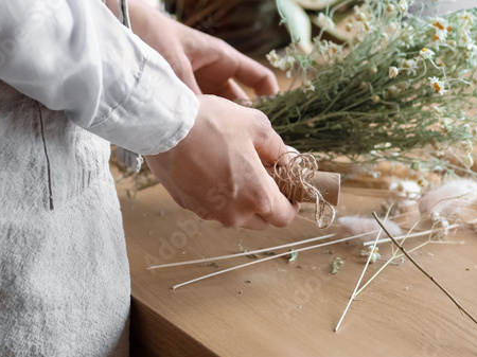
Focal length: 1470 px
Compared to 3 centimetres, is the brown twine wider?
Yes

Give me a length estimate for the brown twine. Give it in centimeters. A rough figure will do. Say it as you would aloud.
Nine centimetres

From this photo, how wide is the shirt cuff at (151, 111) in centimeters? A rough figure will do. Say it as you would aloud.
Six centimetres

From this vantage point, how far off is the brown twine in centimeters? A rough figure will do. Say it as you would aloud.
One hundred forty-eight centimetres

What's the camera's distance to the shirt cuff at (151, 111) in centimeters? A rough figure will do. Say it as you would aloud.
One hundred twenty-nine centimetres

